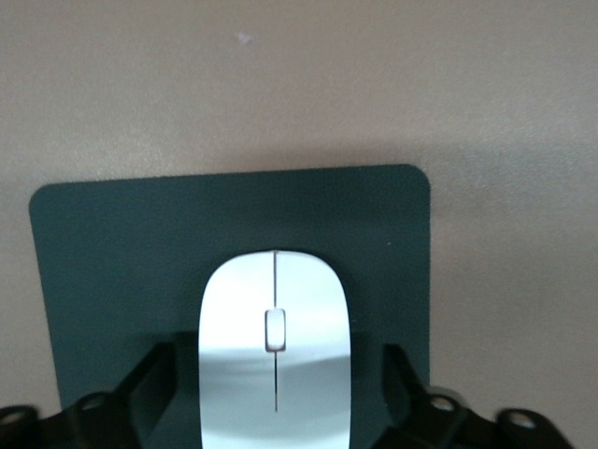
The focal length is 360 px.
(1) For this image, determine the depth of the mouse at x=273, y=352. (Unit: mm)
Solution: 133mm
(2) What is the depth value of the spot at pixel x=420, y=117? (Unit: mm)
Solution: 149mm
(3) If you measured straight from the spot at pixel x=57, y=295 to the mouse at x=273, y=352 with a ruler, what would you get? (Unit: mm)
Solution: 95mm
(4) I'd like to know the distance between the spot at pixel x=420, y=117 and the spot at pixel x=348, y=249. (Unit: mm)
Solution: 62mm
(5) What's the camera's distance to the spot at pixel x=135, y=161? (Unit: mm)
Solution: 146mm
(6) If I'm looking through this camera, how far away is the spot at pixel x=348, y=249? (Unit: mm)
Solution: 154mm
